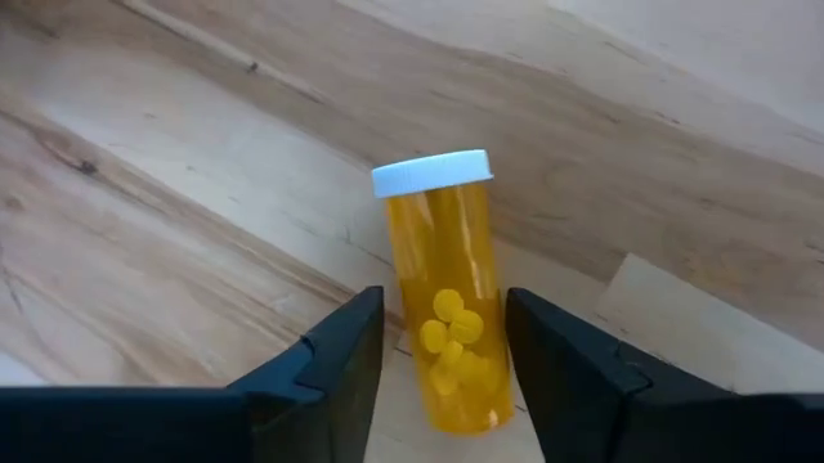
Looking through the camera, the yellow-orange medicine bottle is about 8.8 cm away.
The yellow-orange medicine bottle is approximately 2.1 cm in width.
The longest visible dimension of the yellow-orange medicine bottle is 6.3 cm.
